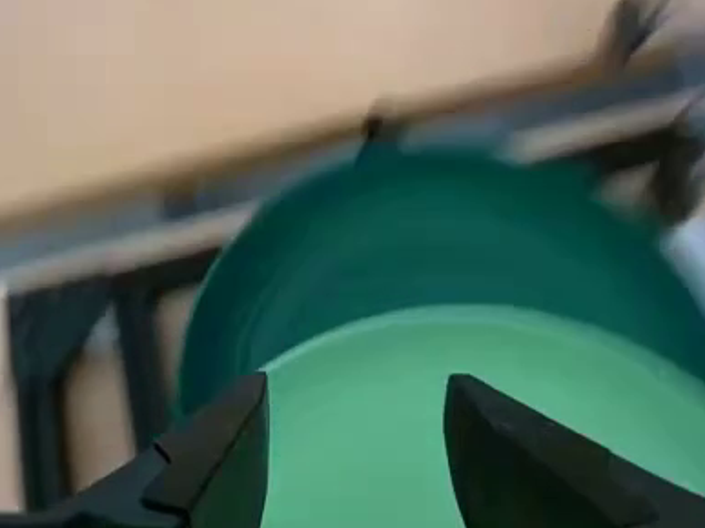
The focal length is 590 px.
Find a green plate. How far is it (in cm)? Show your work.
Location: (439, 228)
Opposite edges: (206, 283), (676, 274)
Apparent size = √((676 − 206)² + (283 − 274)²) = 470 px
Actual size ≈ 22.1 cm
Depth = focal length × actual size ÷ apparent size = 590 × 22.1 ÷ 470 = 27.7 cm
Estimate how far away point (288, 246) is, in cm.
29.3
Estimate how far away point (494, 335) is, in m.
0.231
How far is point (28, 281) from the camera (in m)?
0.334
